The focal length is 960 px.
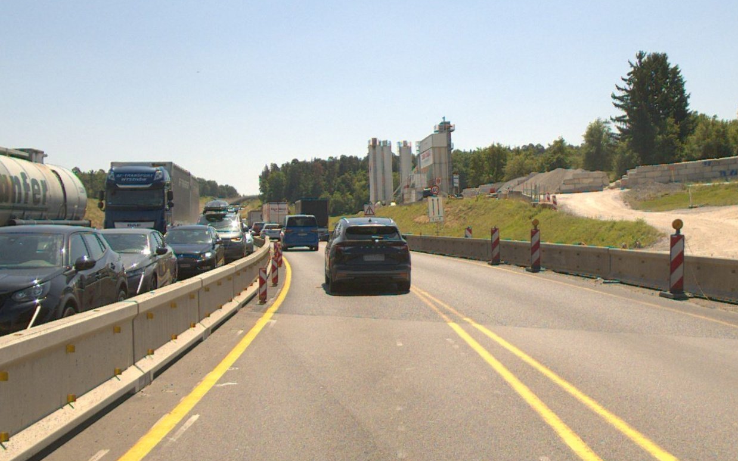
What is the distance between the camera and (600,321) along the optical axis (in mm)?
14542

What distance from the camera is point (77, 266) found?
37.9 feet

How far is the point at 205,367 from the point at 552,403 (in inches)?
165

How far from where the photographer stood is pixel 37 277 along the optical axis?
10.8 meters

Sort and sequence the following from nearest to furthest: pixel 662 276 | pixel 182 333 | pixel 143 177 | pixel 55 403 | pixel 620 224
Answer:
pixel 55 403 → pixel 182 333 → pixel 662 276 → pixel 143 177 → pixel 620 224

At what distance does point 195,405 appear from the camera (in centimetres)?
852

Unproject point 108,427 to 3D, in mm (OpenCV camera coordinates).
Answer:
(-2038, 1469, 7653)

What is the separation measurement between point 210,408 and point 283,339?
16.2 ft

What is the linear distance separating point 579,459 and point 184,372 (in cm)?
530

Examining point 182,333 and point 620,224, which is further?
point 620,224

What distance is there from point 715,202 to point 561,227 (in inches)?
451

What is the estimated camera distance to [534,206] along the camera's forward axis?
77335 mm

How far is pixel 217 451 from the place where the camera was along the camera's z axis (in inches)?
262

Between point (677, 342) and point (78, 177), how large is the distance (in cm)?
1889

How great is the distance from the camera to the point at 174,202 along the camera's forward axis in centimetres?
4249

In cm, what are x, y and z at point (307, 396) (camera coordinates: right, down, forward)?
(-56, 144, 879)

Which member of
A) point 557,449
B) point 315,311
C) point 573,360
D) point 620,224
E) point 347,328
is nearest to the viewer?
point 557,449

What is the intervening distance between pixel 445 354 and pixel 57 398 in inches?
211

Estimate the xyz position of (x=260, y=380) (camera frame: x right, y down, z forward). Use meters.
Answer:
(-1.08, 1.43, 9.71)

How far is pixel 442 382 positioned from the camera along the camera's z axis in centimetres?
933

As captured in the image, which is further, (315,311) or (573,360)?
(315,311)

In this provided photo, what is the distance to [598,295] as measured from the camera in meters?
19.3
